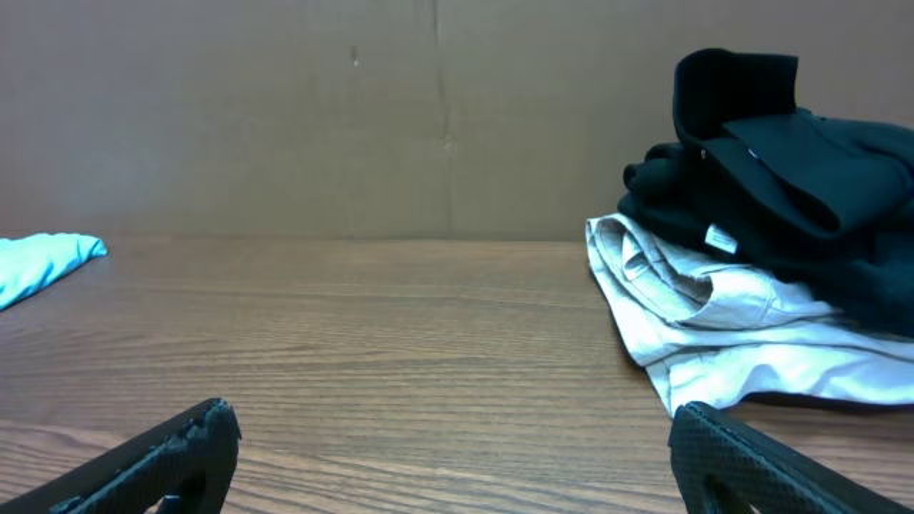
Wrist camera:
Could you work out how far sideways the hand must move to line up with the black garment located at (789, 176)?
Answer:
right by 0.223 m
What's the approach distance from the fingertips to the black garment?
Answer:
about 0.231 m
